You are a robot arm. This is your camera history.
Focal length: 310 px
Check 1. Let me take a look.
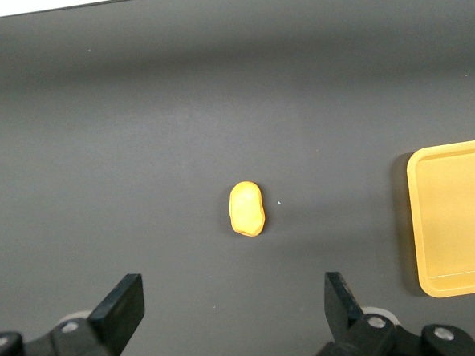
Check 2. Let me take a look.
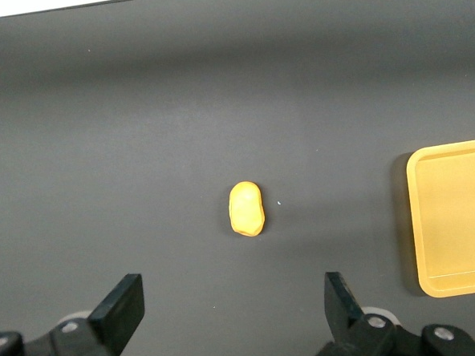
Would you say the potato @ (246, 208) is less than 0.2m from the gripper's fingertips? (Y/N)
N

